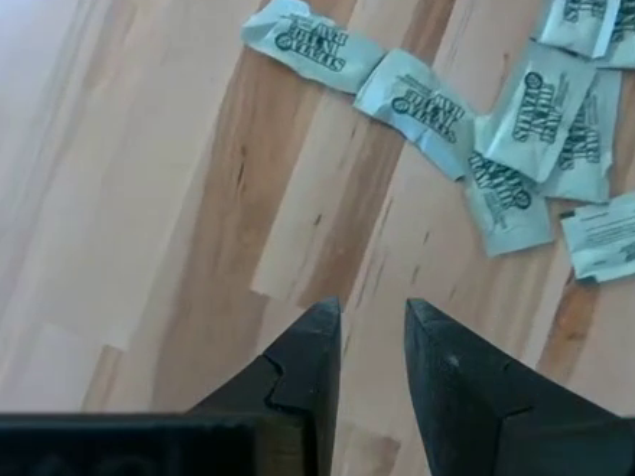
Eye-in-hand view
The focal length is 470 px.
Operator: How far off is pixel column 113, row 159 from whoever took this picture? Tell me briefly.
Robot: The camera depth at pixel column 113, row 159 is 8.9 inches.
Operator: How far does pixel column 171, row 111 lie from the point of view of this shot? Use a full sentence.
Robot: The range from the camera to pixel column 171, row 111 is 8.9 inches.
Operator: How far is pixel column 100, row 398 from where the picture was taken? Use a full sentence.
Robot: Measured from the camera, pixel column 100, row 398 is 8.6 inches away.
